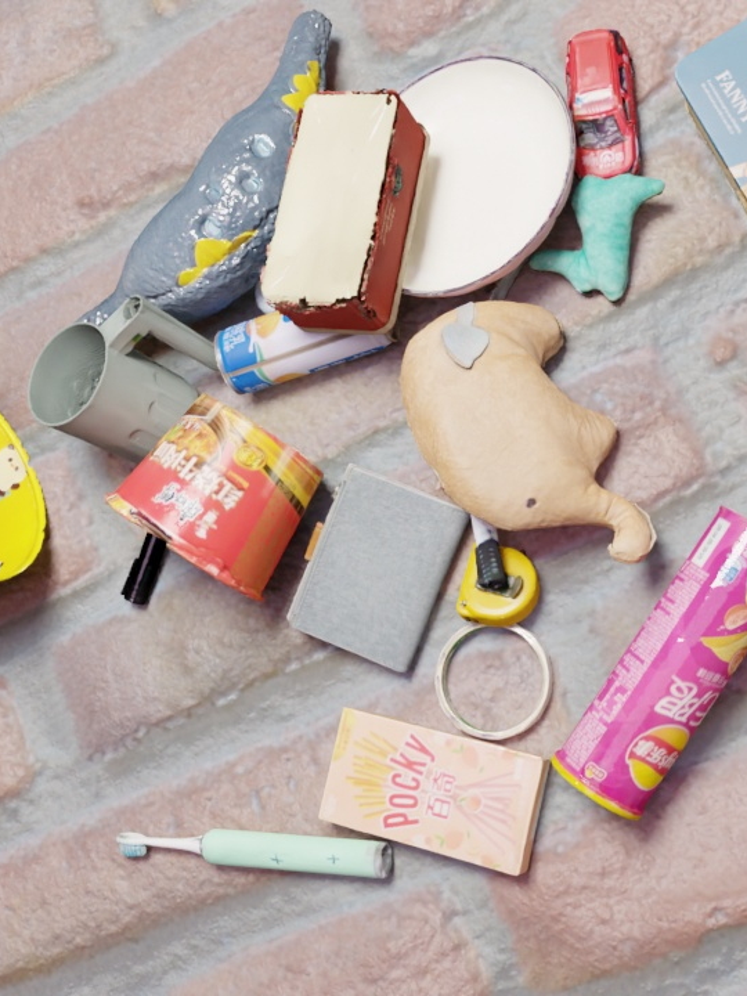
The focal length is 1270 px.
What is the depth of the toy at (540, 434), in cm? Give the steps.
Edge pixels: (479, 301), (623, 562)
Actual size ~ 21.0 cm
Size in the image = sqrt((623 - 479)**2 + (562 - 301)**2) = 298 px
Distance from the camera = focal length * actual size / size in the image = 1270 * 21.0 / 298 = 89.5 cm
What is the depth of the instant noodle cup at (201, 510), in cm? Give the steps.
Edge pixels: (109, 494), (262, 597)
Actual size ~ 13.7 cm
Size in the image = sqrt((262 - 109)**2 + (597 - 494)**2) = 184 px
Distance from the camera = focal length * actual size / size in the image = 1270 * 13.7 / 184 = 94.6 cm
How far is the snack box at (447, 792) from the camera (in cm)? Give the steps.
Edge pixels: (327, 769), (537, 820)
Actual size ~ 15.5 cm
Size in the image = sqrt((537 - 327)**2 + (820 - 769)**2) = 216 px
Distance from the camera = focal length * actual size / size in the image = 1270 * 15.5 / 216 = 91.1 cm
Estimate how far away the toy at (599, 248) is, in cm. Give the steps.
Edge pixels: (626, 173), (583, 294)
Actual size ~ 9.3 cm
Size in the image = sqrt((626 - 583)**2 + (294 - 173)**2) = 128 px
Distance from the camera = focal length * actual size / size in the image = 1270 * 9.3 / 128 = 92.3 cm
